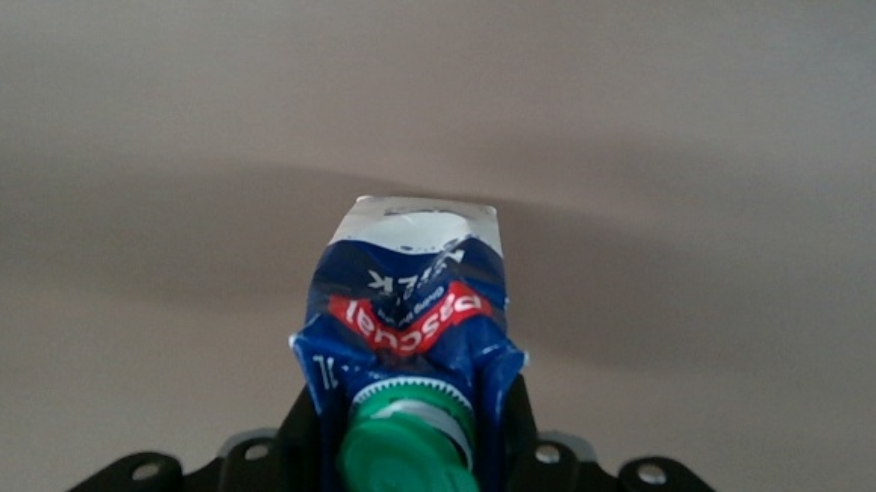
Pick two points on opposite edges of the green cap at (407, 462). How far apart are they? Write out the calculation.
Real size ≈ 2.9 cm
Endpoints: (337, 462), (470, 462)
Apparent size = 470 − 337 = 133 px
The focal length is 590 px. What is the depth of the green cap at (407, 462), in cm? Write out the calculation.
Depth = focal length × real size ÷ apparent size = 590 × 2.9 ÷ 133 = 12.9 cm
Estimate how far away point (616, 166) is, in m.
0.372
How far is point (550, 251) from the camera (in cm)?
38.5
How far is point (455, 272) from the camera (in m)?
0.174
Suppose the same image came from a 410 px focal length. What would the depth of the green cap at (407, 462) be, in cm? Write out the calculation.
Depth = focal length × real size ÷ apparent size = 410 × 2.9 ÷ 133 = 8.9 cm
